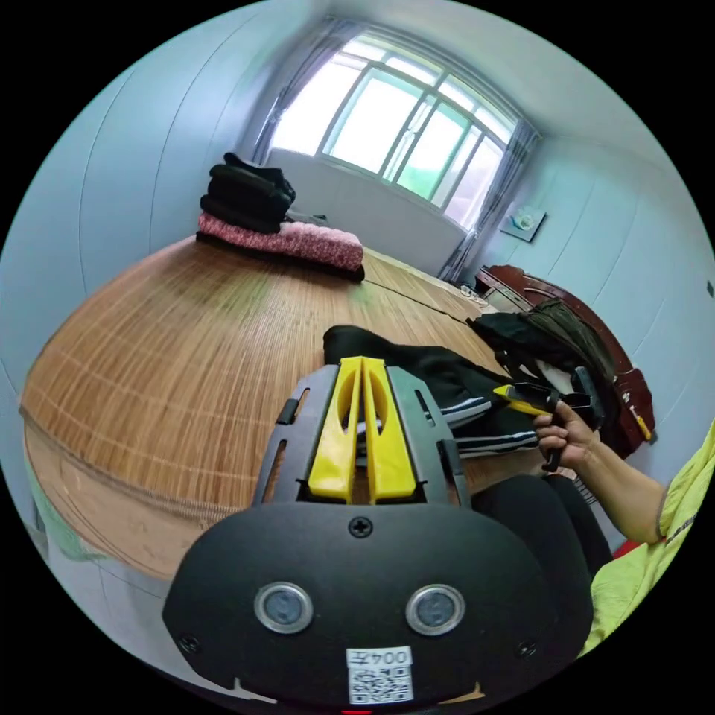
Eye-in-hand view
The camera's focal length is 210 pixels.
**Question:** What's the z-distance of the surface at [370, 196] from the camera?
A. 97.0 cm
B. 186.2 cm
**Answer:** B

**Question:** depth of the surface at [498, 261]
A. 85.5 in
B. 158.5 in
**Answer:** A

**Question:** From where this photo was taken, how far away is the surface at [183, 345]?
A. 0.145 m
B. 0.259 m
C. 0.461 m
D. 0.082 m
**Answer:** B

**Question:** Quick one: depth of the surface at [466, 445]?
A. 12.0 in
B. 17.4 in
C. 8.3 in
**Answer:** A

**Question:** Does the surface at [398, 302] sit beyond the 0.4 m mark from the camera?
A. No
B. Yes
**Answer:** B

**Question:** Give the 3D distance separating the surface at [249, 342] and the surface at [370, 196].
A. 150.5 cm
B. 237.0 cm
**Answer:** B

